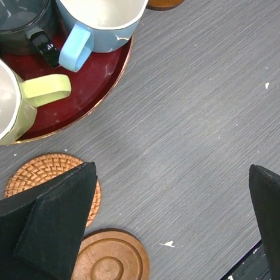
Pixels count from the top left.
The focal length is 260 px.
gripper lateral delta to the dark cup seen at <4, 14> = 191 mm left.
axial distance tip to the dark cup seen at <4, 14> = 210 mm.
